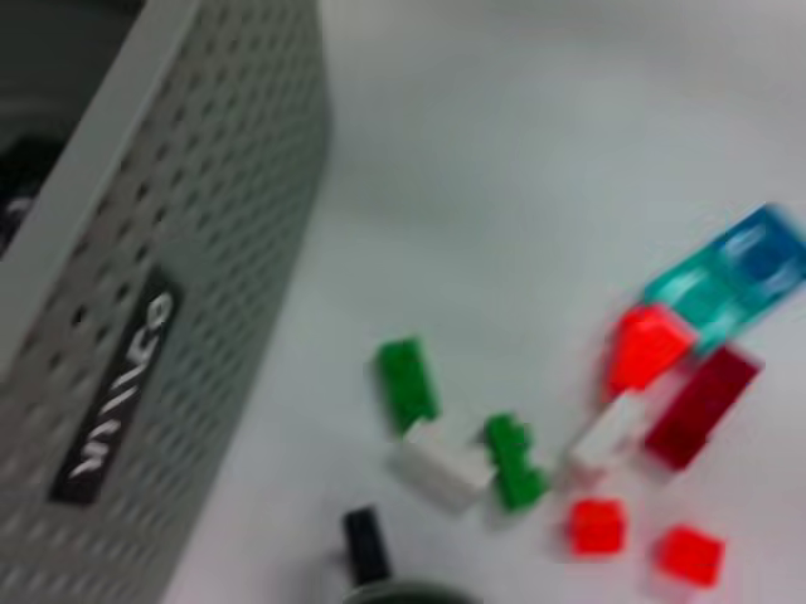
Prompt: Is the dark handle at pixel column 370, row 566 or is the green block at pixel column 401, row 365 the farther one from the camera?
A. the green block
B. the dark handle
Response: A. the green block

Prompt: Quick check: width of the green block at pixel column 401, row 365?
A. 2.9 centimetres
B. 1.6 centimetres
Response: B. 1.6 centimetres

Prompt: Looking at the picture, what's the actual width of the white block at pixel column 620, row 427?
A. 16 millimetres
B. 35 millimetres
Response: A. 16 millimetres

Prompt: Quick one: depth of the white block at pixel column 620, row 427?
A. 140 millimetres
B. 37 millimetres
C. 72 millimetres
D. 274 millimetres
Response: D. 274 millimetres

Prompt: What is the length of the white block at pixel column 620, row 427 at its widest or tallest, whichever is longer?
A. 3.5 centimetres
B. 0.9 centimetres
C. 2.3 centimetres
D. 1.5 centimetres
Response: A. 3.5 centimetres

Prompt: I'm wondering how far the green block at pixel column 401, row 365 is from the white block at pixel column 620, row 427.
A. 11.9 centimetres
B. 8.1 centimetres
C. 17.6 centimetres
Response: B. 8.1 centimetres

